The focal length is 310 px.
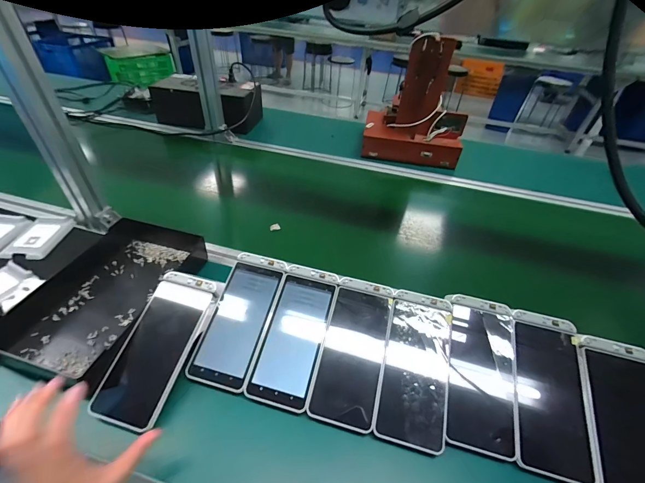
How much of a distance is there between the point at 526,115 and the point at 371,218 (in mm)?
2064

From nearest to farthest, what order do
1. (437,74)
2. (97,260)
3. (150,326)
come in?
(150,326) → (97,260) → (437,74)

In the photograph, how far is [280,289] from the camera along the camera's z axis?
449mm

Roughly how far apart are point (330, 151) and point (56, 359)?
0.812 m

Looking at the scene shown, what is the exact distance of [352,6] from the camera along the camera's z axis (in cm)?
39.2

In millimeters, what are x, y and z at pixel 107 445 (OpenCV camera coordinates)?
(-248, 235, 355)

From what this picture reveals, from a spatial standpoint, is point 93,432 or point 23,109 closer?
point 93,432

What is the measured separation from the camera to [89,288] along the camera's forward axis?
0.487 meters

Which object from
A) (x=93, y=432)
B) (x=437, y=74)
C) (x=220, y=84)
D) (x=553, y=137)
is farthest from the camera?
(x=553, y=137)

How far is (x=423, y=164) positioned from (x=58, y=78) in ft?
4.443

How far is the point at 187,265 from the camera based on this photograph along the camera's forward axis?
21.19 inches

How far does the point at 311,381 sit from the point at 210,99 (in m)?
0.775

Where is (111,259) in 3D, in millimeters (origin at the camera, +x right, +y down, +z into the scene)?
(-366, 32, 533)

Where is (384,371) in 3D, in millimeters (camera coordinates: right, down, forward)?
(79, 164, 390)

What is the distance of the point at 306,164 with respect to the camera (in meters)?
0.940

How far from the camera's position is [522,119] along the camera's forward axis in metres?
2.302

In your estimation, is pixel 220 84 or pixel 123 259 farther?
pixel 220 84

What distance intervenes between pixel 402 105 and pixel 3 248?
89.2 cm

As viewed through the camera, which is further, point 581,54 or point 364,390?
point 581,54

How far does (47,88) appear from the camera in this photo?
0.449 metres

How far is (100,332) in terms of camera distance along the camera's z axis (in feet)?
1.422

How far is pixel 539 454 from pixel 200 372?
16.81 inches

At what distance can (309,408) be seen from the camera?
36.8 cm
